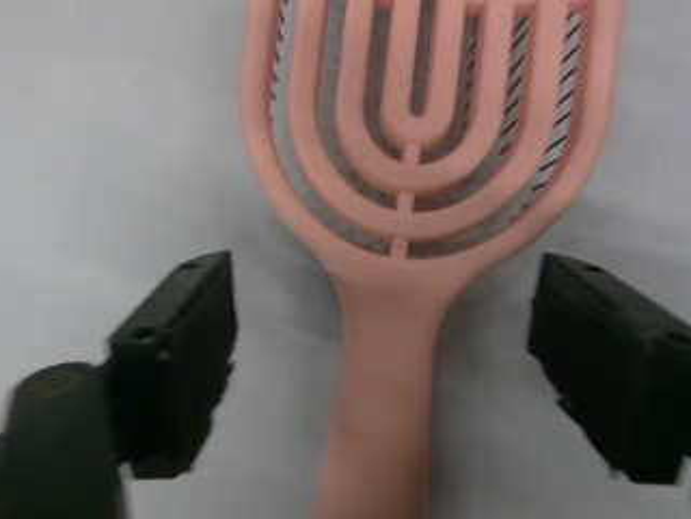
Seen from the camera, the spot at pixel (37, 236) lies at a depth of 12.7 centimetres.
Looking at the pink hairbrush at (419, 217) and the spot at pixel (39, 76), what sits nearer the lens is the pink hairbrush at (419, 217).
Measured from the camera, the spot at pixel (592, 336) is 7.7 centimetres away.
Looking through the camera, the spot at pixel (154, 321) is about 6.8 centimetres away.
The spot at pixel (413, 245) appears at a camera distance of 10.6 centimetres.
